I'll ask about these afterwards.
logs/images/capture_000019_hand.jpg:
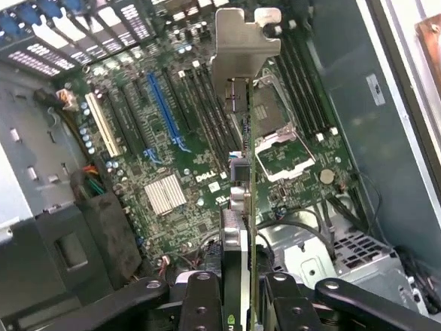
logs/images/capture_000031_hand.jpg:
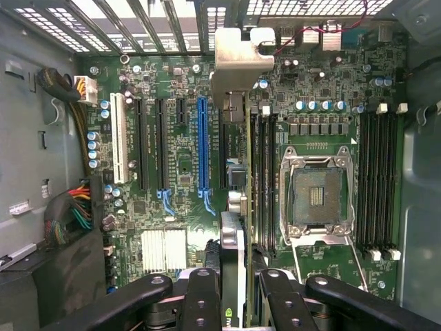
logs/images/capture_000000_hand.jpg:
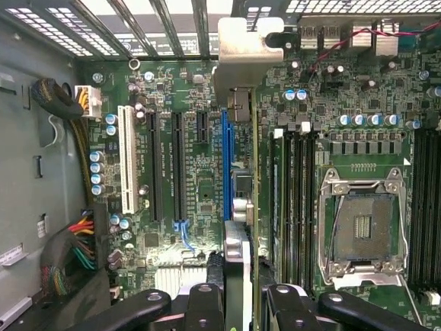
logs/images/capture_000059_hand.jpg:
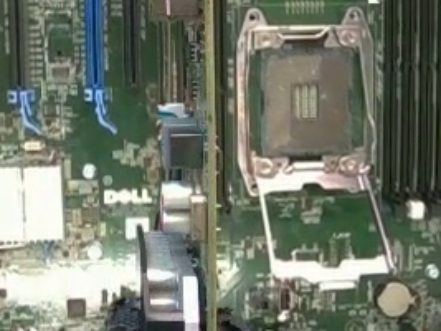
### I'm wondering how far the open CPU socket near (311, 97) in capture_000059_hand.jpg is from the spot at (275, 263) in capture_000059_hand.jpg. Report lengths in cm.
Somewhere around 9.6 cm.

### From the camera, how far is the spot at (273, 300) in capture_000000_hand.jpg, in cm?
Somewhere near 9.9 cm.

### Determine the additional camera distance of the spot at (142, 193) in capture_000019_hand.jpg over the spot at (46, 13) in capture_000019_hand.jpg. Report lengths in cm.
Something like 12.5 cm.

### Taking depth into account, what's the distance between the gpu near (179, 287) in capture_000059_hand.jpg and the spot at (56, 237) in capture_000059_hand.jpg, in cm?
Estimated: 23.5 cm.

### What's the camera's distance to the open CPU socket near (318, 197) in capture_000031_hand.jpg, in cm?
Somewhere near 28.0 cm.

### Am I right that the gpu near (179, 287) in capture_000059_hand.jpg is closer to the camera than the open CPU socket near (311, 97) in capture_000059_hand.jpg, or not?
yes

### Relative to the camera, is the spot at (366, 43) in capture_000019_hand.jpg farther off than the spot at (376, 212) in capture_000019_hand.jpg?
no

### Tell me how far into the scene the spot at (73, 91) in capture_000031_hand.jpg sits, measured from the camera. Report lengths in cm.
Its depth is about 22.5 cm.

